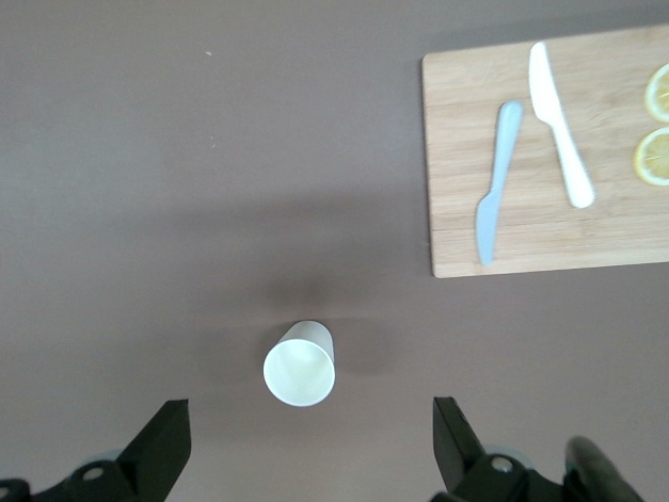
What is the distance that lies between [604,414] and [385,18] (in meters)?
0.532

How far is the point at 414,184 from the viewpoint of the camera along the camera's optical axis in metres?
0.464

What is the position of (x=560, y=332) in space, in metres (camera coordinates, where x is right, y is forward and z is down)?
(0.269, 0.484, 0.097)

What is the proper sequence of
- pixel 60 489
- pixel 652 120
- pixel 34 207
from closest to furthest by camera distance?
pixel 60 489 → pixel 652 120 → pixel 34 207

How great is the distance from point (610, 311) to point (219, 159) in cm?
48.8

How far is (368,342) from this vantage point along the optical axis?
50.7 centimetres

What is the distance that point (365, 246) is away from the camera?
0.483m

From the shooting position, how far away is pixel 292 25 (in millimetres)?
441

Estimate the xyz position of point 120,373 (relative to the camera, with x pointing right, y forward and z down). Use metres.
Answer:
(-0.284, 0.544, 0.163)

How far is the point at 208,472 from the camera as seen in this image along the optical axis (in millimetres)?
564

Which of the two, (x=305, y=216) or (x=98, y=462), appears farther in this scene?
(x=305, y=216)

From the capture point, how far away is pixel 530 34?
0.424 metres

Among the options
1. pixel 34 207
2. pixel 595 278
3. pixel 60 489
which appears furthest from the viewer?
pixel 34 207

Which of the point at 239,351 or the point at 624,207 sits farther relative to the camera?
the point at 239,351

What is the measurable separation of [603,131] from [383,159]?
23.3 centimetres

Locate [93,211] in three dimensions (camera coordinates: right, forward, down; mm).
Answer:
(-293, 501, -48)

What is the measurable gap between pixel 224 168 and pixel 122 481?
41.3cm

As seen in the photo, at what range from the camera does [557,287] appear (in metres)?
0.474

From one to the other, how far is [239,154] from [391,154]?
6.76 inches

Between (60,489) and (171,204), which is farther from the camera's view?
(171,204)

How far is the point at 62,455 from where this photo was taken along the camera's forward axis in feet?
1.898

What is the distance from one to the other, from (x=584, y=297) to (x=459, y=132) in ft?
0.795

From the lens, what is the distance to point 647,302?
1.539ft
